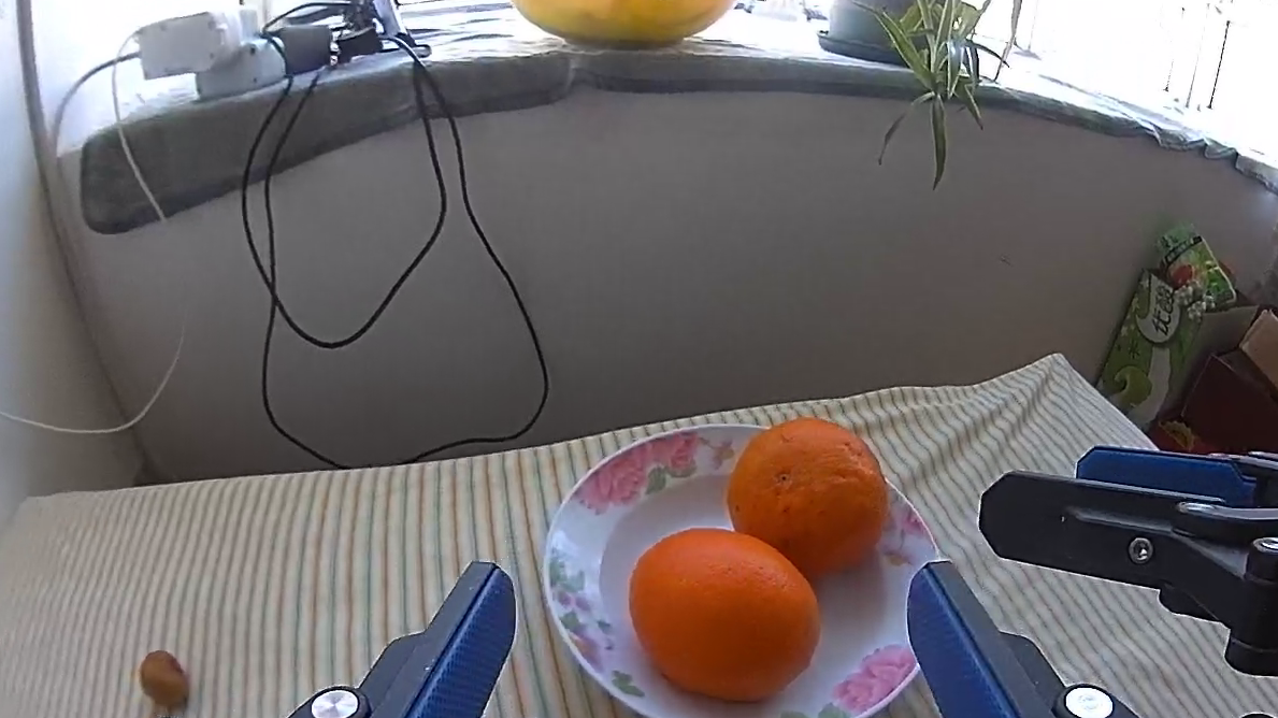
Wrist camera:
Input: Compared with the floral plate seen at (x=661, y=486), is the small orange fruit seen at (x=721, y=612) farther from the camera or closer to it?
Output: closer
Input: If someone slid the floral plate seen at (x=661, y=486) over to the small orange fruit seen at (x=721, y=612), would it travel up or down in the frame?
Output: down
Input: Is a gripper opening of 4.3 cm too small to fit around the small orange fruit seen at (x=721, y=612)? (Y/N)
Output: Y
